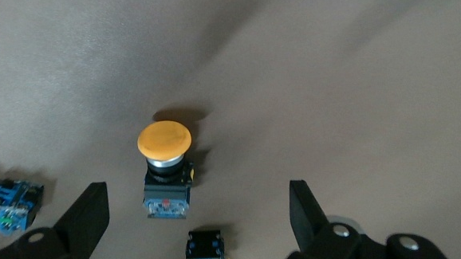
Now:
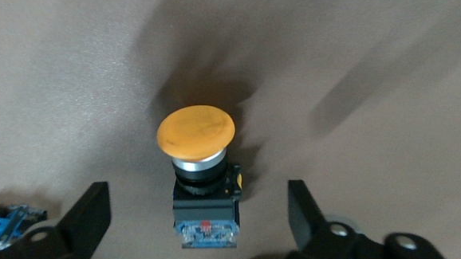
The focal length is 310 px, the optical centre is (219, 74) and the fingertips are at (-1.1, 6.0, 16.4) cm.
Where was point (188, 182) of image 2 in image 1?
[156, 173]
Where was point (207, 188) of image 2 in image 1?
[169, 178]
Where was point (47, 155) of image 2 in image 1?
[50, 145]
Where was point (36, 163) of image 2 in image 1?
[40, 151]
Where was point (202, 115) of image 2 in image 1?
[169, 129]
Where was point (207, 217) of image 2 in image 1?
[167, 197]
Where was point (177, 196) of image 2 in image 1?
[147, 182]
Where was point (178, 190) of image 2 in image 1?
[148, 178]
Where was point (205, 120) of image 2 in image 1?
[171, 133]
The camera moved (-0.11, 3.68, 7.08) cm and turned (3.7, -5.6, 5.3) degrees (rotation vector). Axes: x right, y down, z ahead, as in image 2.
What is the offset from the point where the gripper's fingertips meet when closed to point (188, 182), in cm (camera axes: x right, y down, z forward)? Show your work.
In image 1: (156, 173)
Lens distortion: small
With the camera's turn undone = (156, 173) rotated by (-3.7, 5.6, -5.3) degrees = (196, 198)
Shift in y = 198 − 182 = 16 px
Pixels from centre = 198 − 74 = 124 px
Depth = (focal length × move down − pixels from centre × move ahead) / shift = (310 × 3.68 − 124 × 7.08) / 16 = (1140.8 − 877.92) / 16 = 262.88 / 16 = 16.4 cm
Right of the camera = (x − centre x) × depth / focal length = (188 − 219) × 16.4 / 310 = -1.6 cm
Down from the camera = (y − centre y) × depth / focal length = (182 − 74) × 16.4 / 310 = 5.7 cm
From the fingertips = (right, down, depth) − fingertips = (-1.6, 5.7, 16.4) − (-1.1, 6.0, 16.4) = (-0.5, -0.3, 0.0) cm
Between the fingers? yes
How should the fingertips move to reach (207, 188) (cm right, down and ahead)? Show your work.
In image 1: (169, 178)
Lens distortion: small
With the camera's turn undone = (169, 178) rotated by (-3.7, 5.6, -5.3) degrees = (210, 203)
Shift in y = 203 − 188 = 15 px
Pixels from centre = 203 − 74 = 129 px
Depth = (focal length × move down − pixels from centre × move ahead) / shift = (310 × 3.68 − 129 × 7.08) / 15 = (1140.8 − 913.32) / 15 = 227.48 / 15 = 15.2 cm
Right of the camera = (x − centre x) × depth / focal length = (207 − 219) × 15.2 / 310 = -0.6 cm
Down from the camera = (y − centre y) × depth / focal length = (188 − 74) × 15.2 / 310 = 5.6 cm
From the fingertips = (right, down, depth) − fingertips = (-0.6, 5.6, 15.2) − (-1.1, 6.0, 16.4) = (0.5, -0.4, -1.2) cm
Between the fingers? yes
